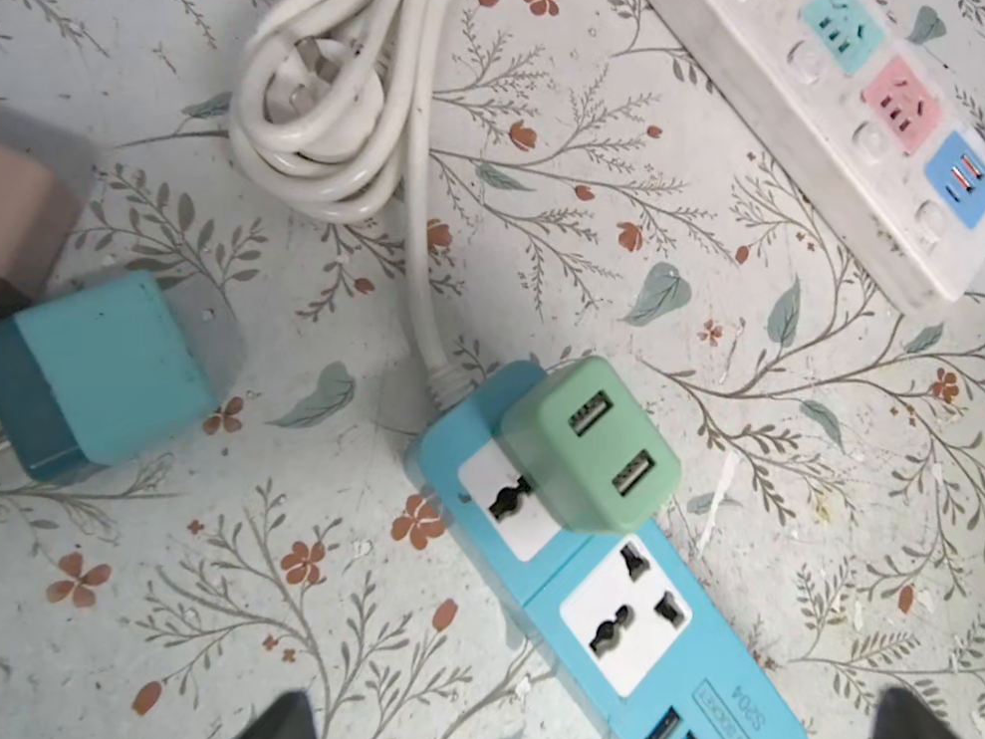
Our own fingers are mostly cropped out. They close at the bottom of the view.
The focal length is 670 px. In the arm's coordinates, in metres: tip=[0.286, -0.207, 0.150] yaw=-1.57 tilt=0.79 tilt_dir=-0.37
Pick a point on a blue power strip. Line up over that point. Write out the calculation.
Blue power strip: at (618, 627)
Going straight down, the gripper lands at: (439, 625)
Error right in the picture ≈ 0.051 m
Error up in the picture ≈ -0.001 m
Picture right, in the arm's axes = (cos(yaw), sin(yaw)) = (cos(-1.57), sin(-1.57)) = (0.001, -1.000)
Picture up, in the arm's axes = (-sin(yaw), cos(yaw)) = (1.000, 0.001)
Move = error right × picture right + error up × picture up = 0.051 × (0.001, -1.000) + (-0.001) × (1.000, 0.001) = (-0.001, -0.051) m
Goal = tip + move = (0.286, -0.207) + (-0.001, -0.051) = (0.285, -0.258) m
Length of the move = √((-0.001)² + (-0.051)²) = 0.051 m
Lined up before the move (within 0.02 m)? 0.051 ≥ 0.02, so no
